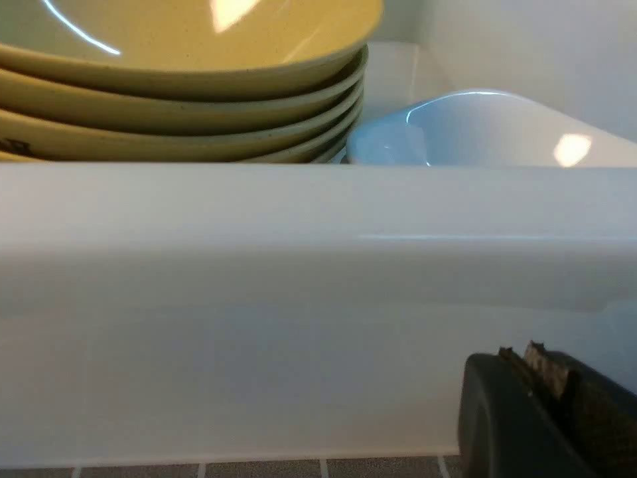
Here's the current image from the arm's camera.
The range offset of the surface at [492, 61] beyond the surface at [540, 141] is 17 cm.
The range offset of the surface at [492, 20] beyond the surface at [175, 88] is 25 cm.
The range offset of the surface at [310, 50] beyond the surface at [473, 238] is 17 cm.
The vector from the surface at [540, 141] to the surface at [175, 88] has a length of 16 cm.
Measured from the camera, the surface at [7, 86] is 17 cm away.
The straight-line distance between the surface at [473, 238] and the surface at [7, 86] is 14 cm.
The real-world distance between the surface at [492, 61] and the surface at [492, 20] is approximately 3 cm.
